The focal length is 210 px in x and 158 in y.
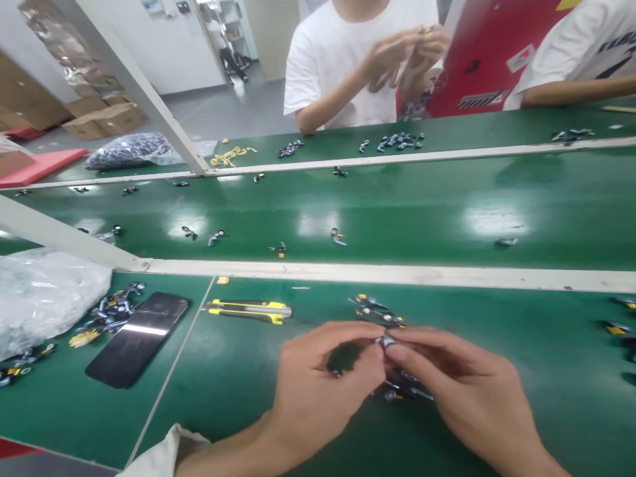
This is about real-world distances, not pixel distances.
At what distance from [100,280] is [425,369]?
558 millimetres

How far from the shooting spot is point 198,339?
0.963ft

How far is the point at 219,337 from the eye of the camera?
0.294 metres

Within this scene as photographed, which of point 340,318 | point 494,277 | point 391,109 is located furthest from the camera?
point 391,109

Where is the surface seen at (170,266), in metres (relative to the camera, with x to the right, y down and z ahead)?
(-0.306, 0.078, 0.395)

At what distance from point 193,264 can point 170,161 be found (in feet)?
2.127

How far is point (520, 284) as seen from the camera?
1.103 ft

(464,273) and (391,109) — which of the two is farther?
(391,109)

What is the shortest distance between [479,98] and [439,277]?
2733 mm

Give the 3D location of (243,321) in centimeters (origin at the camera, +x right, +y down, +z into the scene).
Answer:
(-11.5, 16.9, 30.2)

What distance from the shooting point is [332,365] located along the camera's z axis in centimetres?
20.5

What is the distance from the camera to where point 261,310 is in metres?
0.307

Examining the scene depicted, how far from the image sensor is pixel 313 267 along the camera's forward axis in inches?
14.70

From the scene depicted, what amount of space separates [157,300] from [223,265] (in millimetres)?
135

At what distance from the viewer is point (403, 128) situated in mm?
970

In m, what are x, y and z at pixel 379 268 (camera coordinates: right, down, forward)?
(0.103, 0.068, 0.363)

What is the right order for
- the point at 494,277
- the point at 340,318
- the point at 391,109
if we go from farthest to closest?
1. the point at 391,109
2. the point at 494,277
3. the point at 340,318

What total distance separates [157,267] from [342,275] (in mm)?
380

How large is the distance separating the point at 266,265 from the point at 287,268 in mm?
43

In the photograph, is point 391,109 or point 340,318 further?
point 391,109

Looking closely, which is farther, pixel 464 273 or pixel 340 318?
pixel 464 273

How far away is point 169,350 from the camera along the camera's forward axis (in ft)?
0.934

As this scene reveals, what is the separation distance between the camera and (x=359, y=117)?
31.73 inches
